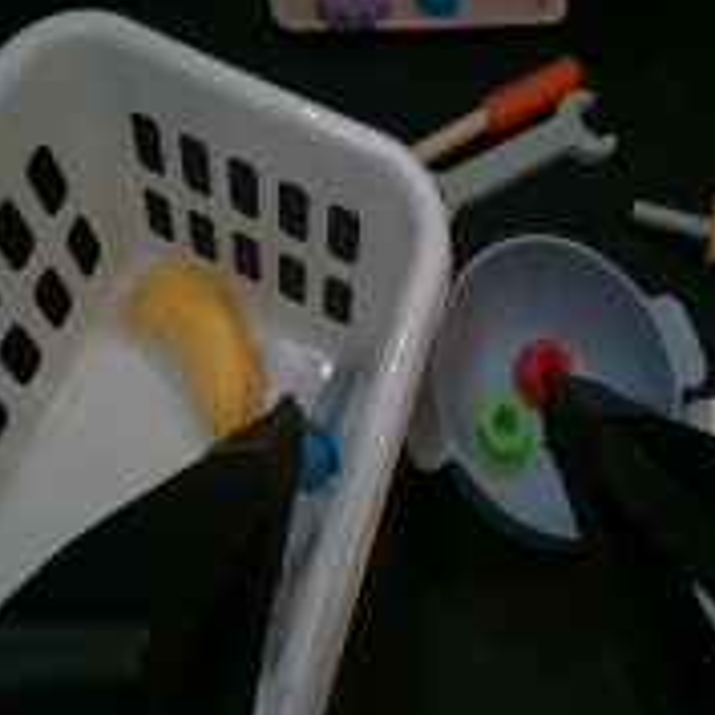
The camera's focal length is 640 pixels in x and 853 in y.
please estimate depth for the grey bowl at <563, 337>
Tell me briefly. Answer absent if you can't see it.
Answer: Close to 33.5cm.
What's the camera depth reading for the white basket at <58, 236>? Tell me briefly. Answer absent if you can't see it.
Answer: Around 30.9cm.
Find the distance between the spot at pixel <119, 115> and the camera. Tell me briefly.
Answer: Roughly 29.2cm.
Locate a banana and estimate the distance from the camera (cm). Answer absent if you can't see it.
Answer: <195, 349>, 31.9cm
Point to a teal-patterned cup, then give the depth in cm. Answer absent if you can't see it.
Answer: absent
